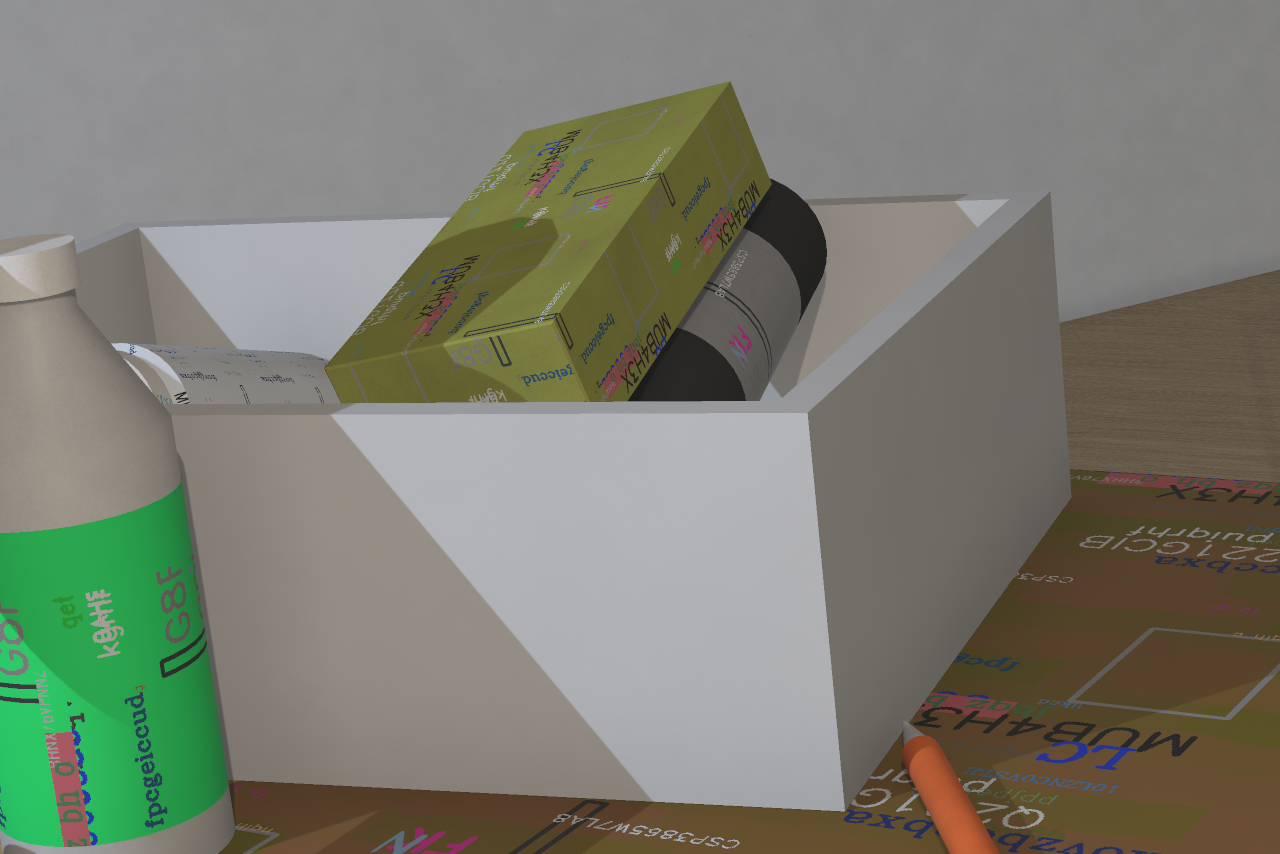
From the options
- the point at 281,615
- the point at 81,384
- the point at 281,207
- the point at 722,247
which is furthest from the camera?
the point at 281,207

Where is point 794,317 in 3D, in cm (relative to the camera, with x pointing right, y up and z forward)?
(5.6, 3.9, 100.9)

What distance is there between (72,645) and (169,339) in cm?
41.3

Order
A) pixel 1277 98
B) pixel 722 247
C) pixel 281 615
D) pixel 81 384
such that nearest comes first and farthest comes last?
pixel 81 384
pixel 281 615
pixel 722 247
pixel 1277 98

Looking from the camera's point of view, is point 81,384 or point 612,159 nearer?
point 81,384

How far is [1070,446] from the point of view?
347.0 cm

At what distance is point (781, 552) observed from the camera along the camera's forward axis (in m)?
0.795

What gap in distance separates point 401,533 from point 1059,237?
130.16 inches

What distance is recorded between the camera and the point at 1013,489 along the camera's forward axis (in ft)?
3.265

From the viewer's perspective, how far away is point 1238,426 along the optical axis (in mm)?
3477

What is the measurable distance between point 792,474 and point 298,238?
0.420m

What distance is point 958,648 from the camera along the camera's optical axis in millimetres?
927

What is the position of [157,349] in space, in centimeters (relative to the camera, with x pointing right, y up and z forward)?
(-18.0, 2.9, 104.9)

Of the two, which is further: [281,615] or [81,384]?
[281,615]

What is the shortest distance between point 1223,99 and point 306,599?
3477 millimetres

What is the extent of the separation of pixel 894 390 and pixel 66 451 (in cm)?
25.1

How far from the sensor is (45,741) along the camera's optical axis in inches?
31.51

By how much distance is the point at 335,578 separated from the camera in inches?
33.53

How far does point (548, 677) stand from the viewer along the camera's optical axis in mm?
835

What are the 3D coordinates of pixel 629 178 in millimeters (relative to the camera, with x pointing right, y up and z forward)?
(-4, 84, 950)

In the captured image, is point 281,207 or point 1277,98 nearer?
point 281,207

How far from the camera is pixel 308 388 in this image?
3.670ft

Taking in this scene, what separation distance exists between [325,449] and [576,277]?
0.103 metres
